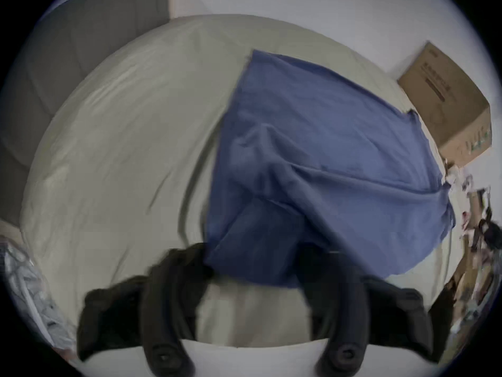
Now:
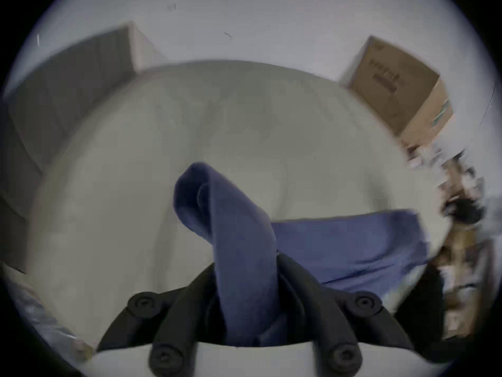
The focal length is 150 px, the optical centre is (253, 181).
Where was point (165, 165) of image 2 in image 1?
[200, 90]
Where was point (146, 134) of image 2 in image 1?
[177, 60]
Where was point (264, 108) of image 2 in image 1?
[326, 67]
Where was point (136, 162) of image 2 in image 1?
[158, 85]
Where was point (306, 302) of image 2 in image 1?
on the gripper
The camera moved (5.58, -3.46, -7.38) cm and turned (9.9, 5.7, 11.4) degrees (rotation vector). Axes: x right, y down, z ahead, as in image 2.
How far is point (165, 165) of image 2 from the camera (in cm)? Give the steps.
Match in image 1: (200, 90)
Lens distortion: too large to triangulate
Depth ≈ 22.4 cm
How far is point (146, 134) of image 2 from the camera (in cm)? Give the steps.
Match in image 1: (177, 60)
Lens distortion: too large to triangulate
Depth ≈ 25.6 cm
